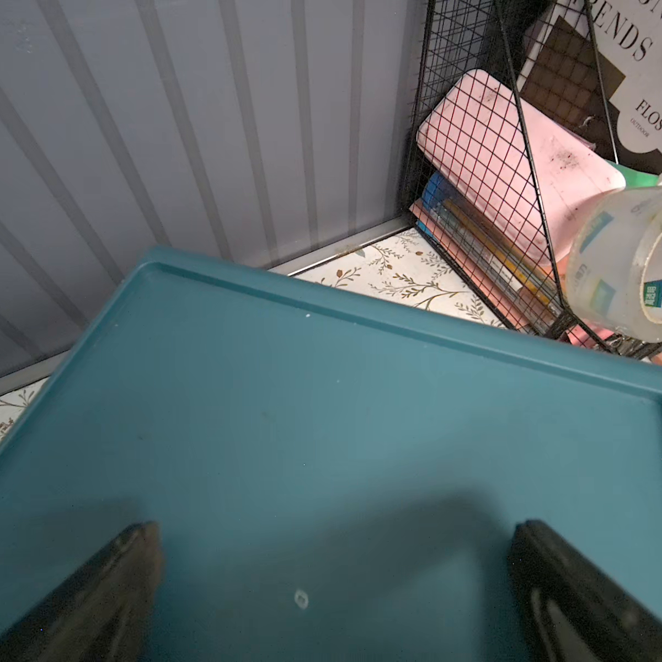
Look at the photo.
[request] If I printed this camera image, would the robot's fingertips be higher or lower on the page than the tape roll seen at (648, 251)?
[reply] In the camera image, the robot's fingertips appear lower than the tape roll seen at (648, 251).
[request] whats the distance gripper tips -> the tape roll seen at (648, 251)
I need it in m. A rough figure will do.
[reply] My estimate: 0.29 meters.
